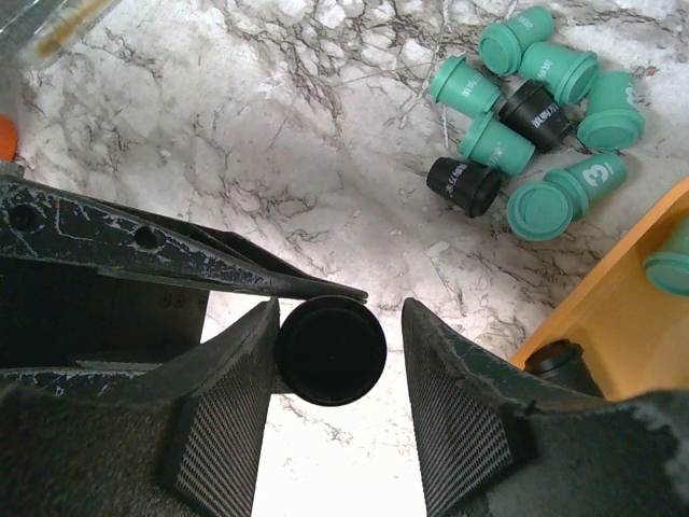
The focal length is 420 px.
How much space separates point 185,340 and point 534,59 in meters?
0.28

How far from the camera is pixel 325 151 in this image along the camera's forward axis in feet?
1.11

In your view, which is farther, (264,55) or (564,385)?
(264,55)

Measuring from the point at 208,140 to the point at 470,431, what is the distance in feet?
1.17

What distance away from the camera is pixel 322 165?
1.105 ft

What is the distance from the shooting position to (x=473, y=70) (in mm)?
286

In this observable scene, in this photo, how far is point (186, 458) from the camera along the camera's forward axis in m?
0.06

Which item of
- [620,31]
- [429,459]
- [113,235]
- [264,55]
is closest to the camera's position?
[429,459]

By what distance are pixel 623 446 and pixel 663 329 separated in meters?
0.28

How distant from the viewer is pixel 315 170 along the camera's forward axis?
1.107 ft

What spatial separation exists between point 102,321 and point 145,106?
1.024 feet

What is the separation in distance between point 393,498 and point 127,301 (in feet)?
0.74

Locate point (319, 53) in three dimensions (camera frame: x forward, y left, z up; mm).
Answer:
(354, 23, 175)

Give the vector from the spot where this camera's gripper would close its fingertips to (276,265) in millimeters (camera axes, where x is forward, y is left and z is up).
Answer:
(33, 25, 16)

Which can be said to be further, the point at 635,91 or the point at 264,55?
the point at 264,55

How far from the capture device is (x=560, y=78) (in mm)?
270

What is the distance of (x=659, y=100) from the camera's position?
27.8 cm

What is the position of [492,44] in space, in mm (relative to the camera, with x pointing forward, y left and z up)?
(288, -100, 148)

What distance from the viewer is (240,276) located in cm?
14.5

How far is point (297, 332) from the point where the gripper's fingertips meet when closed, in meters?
0.02

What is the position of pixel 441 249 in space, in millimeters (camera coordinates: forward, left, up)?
(302, -68, 8)

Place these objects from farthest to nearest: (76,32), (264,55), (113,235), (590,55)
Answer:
1. (76,32)
2. (264,55)
3. (590,55)
4. (113,235)

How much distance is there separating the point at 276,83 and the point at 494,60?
0.18 meters

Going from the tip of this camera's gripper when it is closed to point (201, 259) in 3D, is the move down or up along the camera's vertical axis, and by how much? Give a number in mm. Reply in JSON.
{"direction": "up", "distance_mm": 19}

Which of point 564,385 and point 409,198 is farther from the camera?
point 409,198

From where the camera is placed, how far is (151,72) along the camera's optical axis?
400 mm

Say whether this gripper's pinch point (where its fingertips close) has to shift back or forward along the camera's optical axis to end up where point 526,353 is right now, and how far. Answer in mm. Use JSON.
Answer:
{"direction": "forward", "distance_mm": 67}
